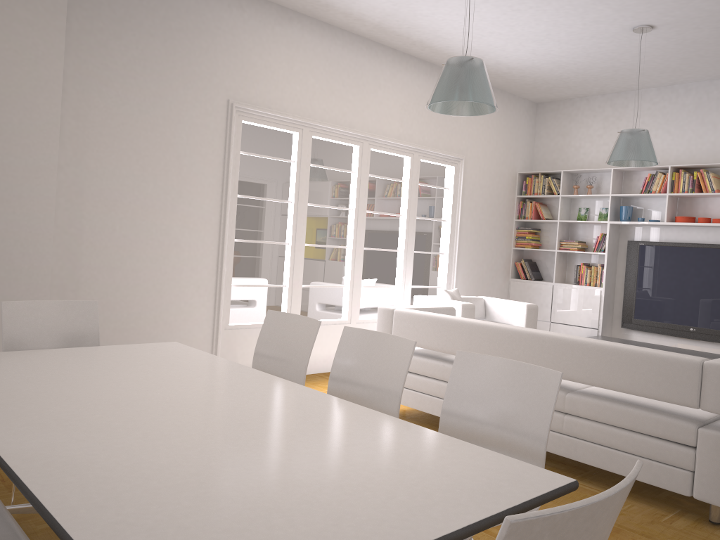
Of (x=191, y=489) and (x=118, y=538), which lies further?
(x=191, y=489)

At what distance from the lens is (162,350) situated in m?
3.19

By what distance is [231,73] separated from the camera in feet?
18.0

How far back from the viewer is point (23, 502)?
9.72 ft

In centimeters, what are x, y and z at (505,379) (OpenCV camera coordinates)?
(56, 47, 240)

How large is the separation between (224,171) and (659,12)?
400 cm

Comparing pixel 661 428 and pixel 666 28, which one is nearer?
pixel 661 428

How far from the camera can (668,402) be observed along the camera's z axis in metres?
3.38

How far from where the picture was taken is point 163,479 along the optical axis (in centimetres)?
153

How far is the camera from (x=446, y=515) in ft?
4.70

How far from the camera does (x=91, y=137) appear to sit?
4700mm

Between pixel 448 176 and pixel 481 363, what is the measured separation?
5.38 meters

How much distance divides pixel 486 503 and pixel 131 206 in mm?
4145

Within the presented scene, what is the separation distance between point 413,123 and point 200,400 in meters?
5.35

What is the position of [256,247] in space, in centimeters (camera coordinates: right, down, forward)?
(-97, -8, 581)

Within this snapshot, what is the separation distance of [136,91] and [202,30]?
0.83 metres

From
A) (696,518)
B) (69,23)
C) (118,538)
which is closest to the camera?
(118,538)

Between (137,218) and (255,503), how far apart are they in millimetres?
3962

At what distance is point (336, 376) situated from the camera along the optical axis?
3.01 meters

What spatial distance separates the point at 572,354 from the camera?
378 cm

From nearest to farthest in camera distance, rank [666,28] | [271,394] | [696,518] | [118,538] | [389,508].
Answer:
1. [118,538]
2. [389,508]
3. [271,394]
4. [696,518]
5. [666,28]

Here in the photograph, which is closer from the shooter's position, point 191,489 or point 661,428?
point 191,489

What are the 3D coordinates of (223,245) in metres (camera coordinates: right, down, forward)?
(-1.20, -0.10, 5.48)
